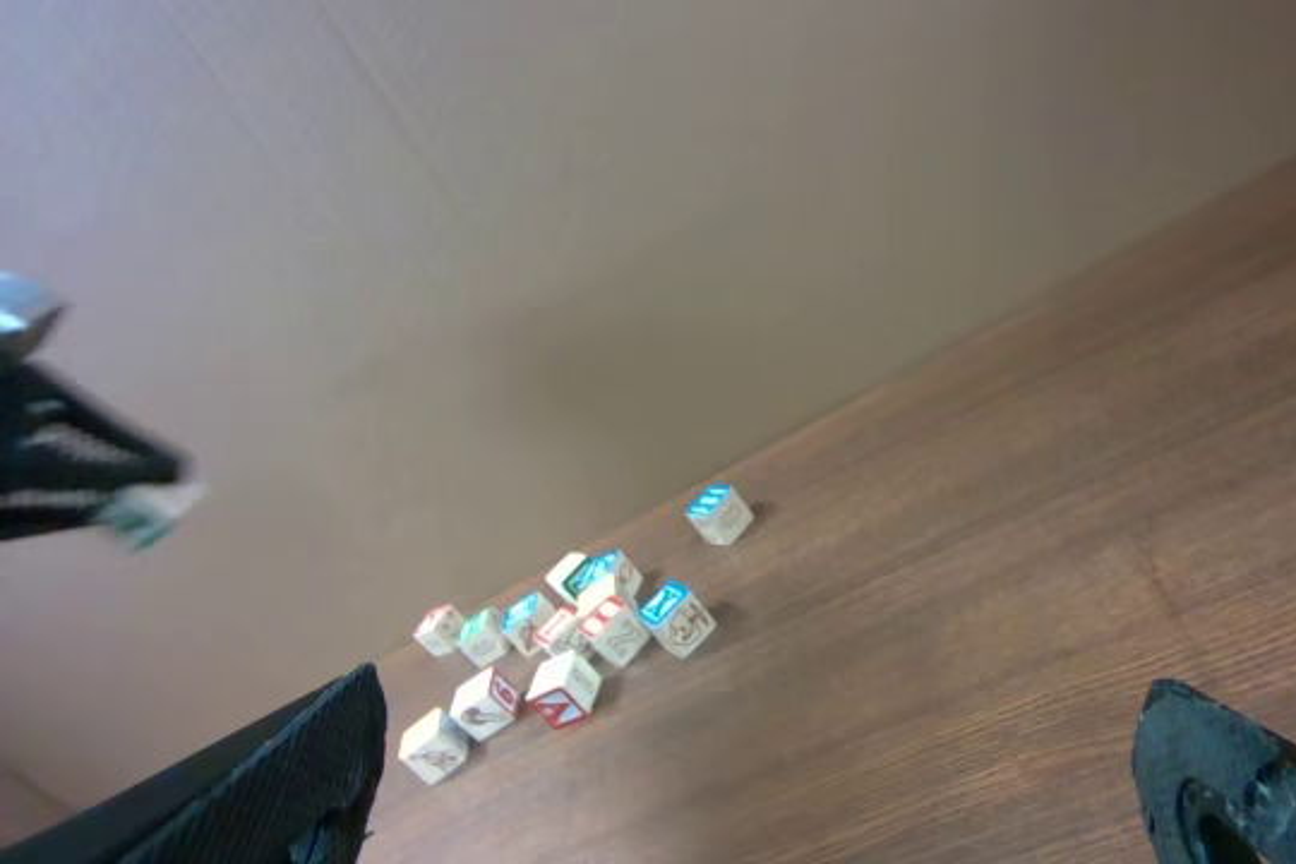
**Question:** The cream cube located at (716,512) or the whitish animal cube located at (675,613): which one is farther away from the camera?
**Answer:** The cream cube.

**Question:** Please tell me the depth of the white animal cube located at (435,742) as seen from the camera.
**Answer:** 0.51 m.

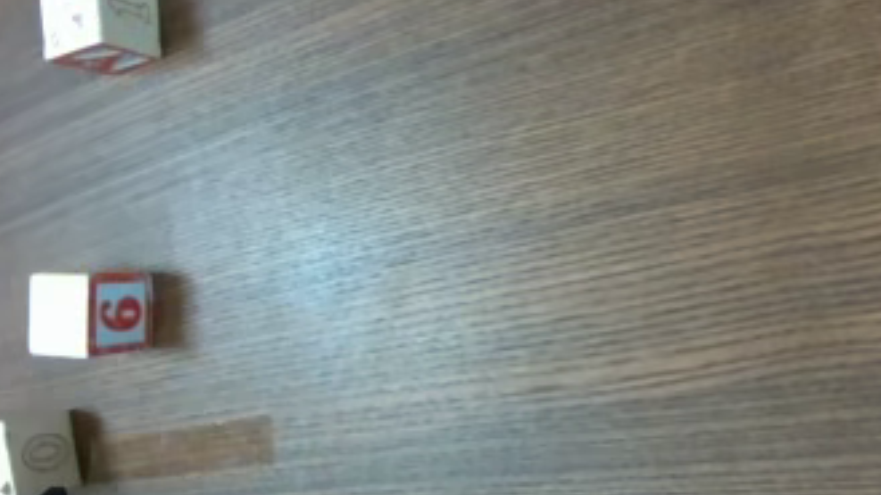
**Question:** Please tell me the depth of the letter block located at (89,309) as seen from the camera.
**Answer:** 0.30 m.

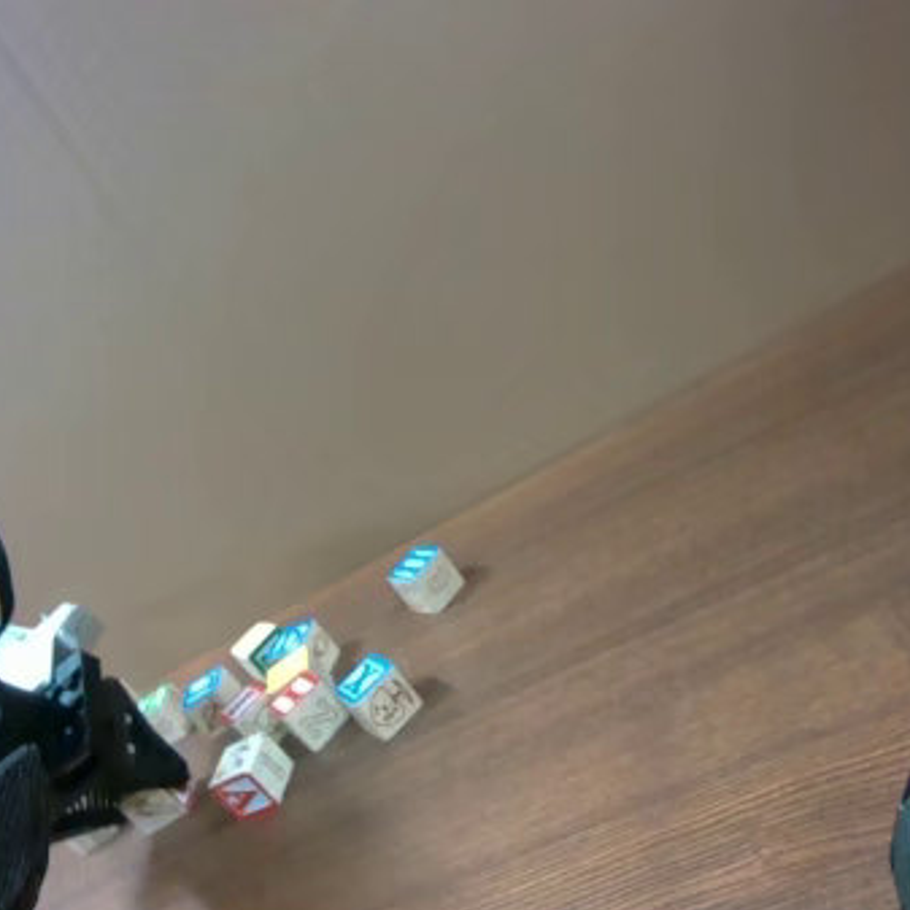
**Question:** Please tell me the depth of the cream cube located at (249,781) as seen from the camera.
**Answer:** 0.47 m.

